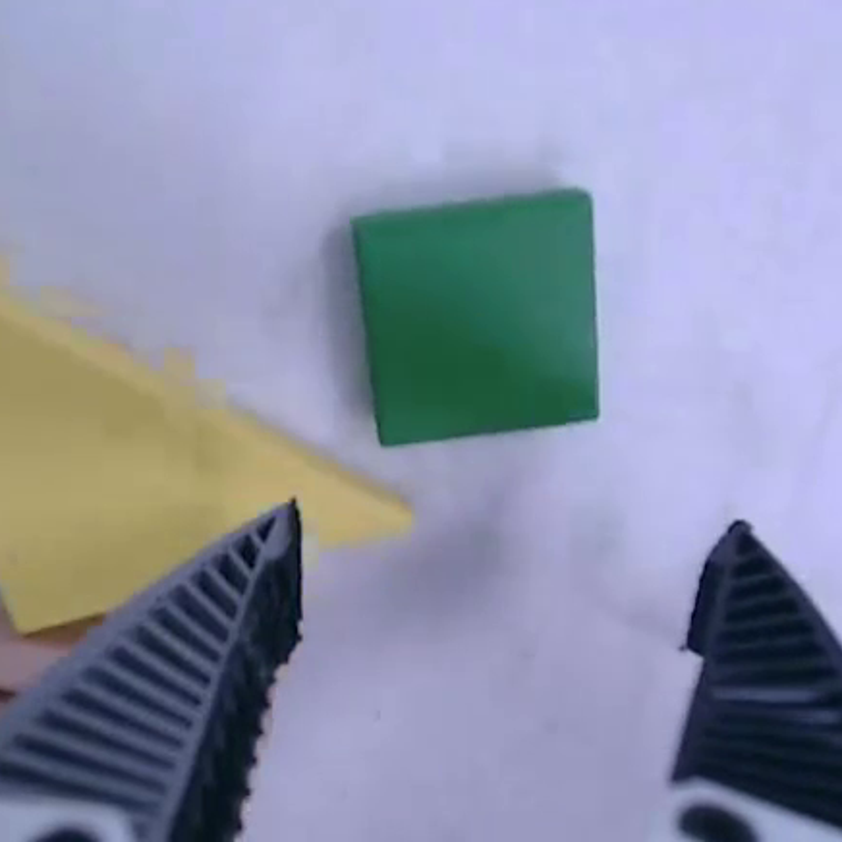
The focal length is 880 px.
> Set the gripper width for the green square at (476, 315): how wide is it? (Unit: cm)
Approximately 3.5 centimetres.
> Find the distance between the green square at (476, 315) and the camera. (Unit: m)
Approximately 0.131 metres.
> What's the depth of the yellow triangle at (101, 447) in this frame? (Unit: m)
Approximately 0.139 metres.
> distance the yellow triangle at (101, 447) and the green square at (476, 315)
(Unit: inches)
Approximately 2.4 inches.
